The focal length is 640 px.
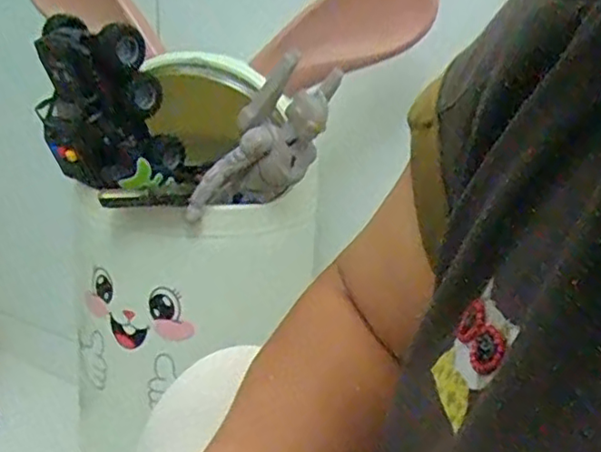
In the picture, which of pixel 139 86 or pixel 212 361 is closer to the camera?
pixel 212 361

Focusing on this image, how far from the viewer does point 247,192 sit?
21.47 inches

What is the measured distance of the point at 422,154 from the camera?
0.279m

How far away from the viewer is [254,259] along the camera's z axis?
23.15 inches

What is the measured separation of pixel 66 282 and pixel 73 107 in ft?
1.701

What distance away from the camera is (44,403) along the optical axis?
1.066m

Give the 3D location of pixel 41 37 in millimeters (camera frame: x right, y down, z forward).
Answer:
(-223, -162, 552)

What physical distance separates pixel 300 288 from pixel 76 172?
0.245 m

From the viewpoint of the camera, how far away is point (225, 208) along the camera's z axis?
1.780 ft

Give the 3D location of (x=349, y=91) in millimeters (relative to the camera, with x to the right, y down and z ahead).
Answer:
(48, -132, 628)

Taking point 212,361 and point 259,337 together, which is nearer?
point 212,361

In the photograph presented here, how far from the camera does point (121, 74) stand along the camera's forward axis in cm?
53.4

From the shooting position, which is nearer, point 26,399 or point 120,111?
point 120,111

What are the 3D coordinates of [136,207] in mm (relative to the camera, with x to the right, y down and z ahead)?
(-132, -15, 518)

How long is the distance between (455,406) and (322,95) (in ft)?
1.179

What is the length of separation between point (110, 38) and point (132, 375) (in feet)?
0.980

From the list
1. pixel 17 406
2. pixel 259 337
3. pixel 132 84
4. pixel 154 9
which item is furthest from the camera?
pixel 17 406

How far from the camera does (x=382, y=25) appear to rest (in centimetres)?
55.4

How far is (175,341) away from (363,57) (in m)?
0.300

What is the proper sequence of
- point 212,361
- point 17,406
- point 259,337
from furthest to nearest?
point 17,406 > point 259,337 > point 212,361

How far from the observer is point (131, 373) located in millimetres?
594

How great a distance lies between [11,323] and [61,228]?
0.438m

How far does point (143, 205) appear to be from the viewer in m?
0.519
